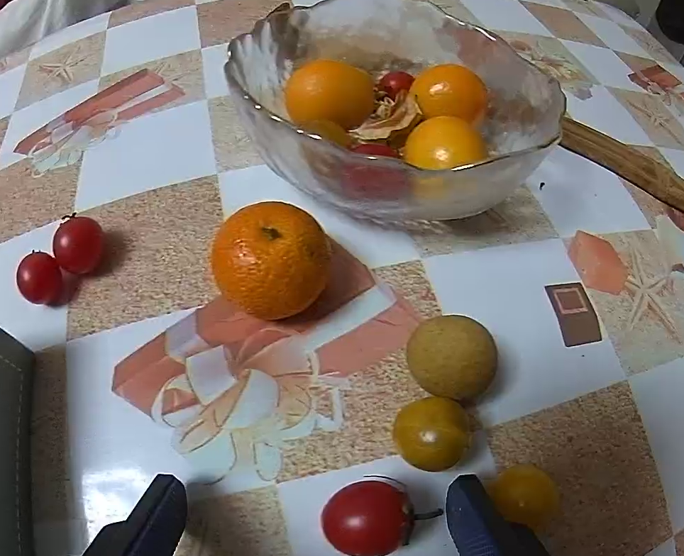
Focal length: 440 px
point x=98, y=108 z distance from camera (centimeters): 21
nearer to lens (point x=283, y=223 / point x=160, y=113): point x=283, y=223
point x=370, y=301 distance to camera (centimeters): 15
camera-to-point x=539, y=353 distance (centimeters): 14
